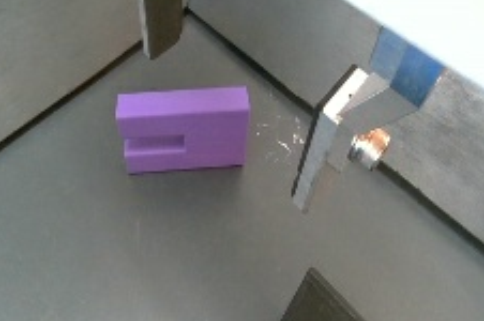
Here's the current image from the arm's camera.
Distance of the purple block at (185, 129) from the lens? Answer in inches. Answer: 10.1in
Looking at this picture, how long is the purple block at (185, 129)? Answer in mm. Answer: 97mm
